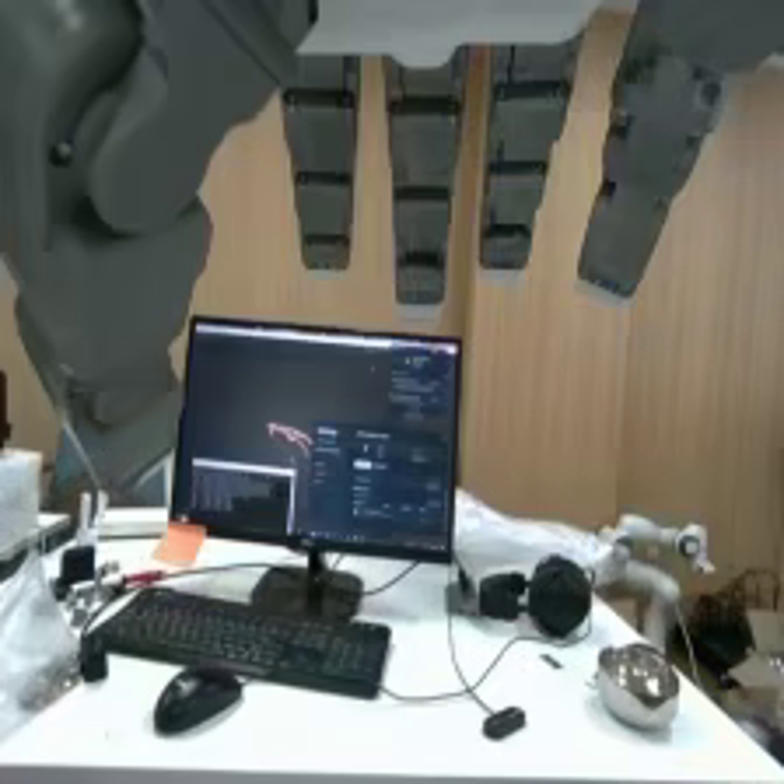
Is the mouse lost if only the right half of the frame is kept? Yes.
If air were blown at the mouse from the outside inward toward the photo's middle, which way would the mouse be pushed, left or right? Right.
